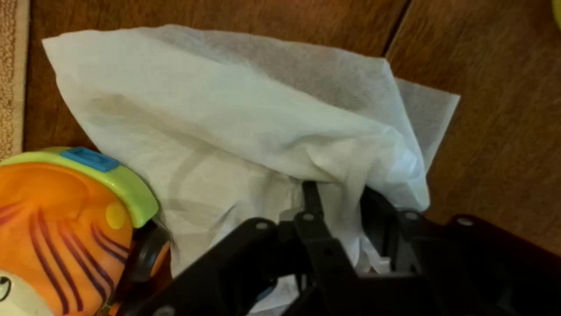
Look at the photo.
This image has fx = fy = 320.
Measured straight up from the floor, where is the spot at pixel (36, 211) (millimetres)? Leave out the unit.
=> 49
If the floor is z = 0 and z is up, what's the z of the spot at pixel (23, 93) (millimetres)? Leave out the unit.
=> 0
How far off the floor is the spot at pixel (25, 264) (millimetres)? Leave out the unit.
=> 58
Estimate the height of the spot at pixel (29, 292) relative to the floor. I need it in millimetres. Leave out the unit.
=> 60
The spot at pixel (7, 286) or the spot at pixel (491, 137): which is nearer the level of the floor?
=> spot at pixel (491, 137)
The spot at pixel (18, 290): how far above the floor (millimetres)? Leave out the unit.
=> 61
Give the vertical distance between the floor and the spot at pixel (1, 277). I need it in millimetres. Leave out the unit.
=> 61
